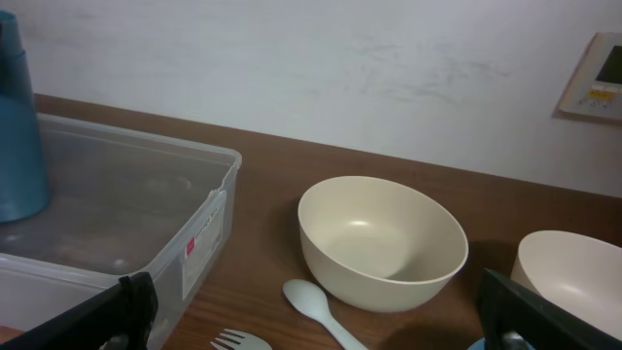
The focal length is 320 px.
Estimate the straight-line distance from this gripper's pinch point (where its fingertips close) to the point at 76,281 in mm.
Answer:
162

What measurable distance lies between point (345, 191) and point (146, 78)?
19.56 inches

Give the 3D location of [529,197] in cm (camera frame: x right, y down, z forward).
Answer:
(39.3, 4.3, 55.5)

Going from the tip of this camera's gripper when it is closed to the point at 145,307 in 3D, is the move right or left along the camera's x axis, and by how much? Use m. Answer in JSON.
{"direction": "left", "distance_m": 0.046}

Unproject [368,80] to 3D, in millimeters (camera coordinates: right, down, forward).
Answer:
(110, -170, 571)

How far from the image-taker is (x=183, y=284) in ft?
0.80

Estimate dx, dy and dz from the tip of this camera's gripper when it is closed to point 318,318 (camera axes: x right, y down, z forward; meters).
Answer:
(0.009, 0.093, 0.182)

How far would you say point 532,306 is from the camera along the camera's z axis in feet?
0.24

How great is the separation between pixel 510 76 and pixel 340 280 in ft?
1.60

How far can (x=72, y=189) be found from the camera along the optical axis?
387 millimetres

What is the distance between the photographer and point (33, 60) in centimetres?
65.0

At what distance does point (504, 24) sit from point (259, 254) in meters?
0.52

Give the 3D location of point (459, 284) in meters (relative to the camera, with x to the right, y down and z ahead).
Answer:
(0.166, 0.122, 0.345)

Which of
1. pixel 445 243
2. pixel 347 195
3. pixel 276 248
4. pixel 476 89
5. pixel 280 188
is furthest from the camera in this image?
pixel 476 89

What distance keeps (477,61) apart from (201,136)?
1.673ft

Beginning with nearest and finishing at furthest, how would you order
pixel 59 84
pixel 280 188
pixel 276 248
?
pixel 276 248
pixel 280 188
pixel 59 84

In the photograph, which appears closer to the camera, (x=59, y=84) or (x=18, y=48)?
(x=18, y=48)

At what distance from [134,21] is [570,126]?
81.9cm

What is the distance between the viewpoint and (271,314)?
279 millimetres

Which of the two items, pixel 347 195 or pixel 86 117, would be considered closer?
pixel 347 195

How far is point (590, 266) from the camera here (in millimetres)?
337

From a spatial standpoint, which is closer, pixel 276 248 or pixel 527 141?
pixel 276 248

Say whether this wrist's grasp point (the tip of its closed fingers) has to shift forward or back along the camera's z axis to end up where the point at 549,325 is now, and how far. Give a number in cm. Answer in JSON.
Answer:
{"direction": "back", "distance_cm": 2.9}

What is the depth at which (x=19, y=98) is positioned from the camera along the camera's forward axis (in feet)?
0.99

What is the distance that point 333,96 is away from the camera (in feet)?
1.95

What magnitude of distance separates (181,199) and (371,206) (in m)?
0.23

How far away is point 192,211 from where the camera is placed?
1.219 ft
